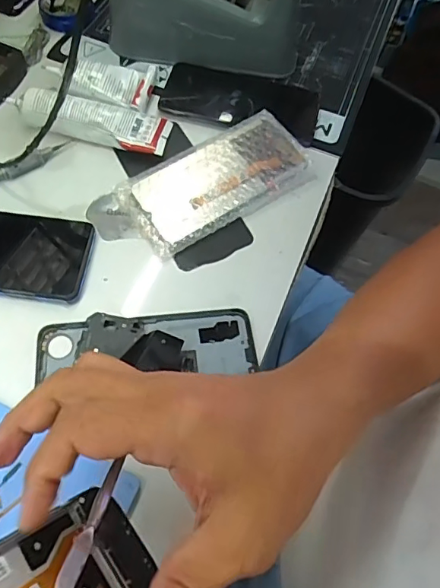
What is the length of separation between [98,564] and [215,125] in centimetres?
38.6

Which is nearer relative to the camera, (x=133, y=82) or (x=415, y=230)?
(x=133, y=82)

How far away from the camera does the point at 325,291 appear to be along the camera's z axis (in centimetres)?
64.1

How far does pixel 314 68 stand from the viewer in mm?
543

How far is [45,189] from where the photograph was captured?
0.442 meters

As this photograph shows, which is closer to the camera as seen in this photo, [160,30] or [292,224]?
[292,224]

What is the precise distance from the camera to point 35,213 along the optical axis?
1.388ft

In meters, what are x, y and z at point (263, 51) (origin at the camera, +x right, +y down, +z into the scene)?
(0.048, -0.267, 0.528)

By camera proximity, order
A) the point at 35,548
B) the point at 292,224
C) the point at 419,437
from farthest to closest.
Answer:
the point at 292,224
the point at 419,437
the point at 35,548

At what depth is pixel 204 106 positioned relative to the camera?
0.578 metres

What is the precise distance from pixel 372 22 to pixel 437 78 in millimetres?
720

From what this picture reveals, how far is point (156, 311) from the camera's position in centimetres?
39.9

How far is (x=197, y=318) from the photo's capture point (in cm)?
39.9

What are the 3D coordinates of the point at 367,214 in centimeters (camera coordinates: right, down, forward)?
(24.7, -13.6, 84.5)

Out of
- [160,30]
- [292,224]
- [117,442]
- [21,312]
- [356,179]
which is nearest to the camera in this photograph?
[117,442]

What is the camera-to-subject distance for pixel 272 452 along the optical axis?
22.2 cm

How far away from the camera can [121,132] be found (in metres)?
0.455

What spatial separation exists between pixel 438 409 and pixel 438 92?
108.4 centimetres

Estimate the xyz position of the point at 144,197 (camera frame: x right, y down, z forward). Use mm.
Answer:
(-68, -86, 434)

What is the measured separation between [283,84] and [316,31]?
4.10 inches

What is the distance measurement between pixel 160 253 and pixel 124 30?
0.924 ft

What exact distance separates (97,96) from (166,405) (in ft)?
1.214

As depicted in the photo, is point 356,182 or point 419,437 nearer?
point 419,437
